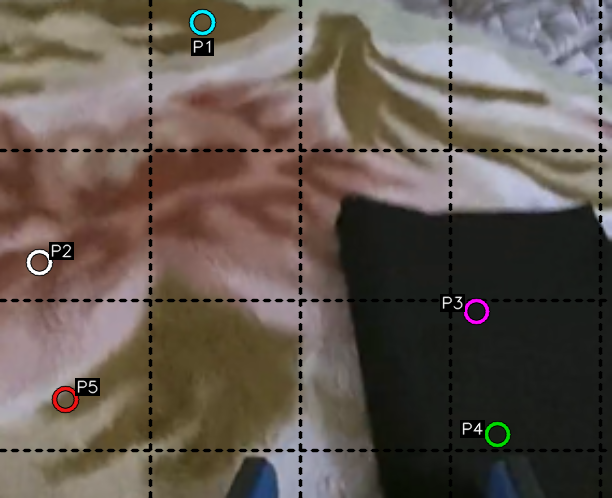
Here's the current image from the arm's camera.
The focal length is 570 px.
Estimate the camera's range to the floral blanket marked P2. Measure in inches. 7.0 inches.
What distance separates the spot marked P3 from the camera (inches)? 6.8 inches.
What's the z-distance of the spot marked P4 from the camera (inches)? 5.7 inches.
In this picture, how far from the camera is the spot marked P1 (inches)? 12.6 inches.
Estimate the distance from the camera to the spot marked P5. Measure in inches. 5.5 inches.
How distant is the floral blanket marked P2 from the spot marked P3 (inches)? 5.7 inches.
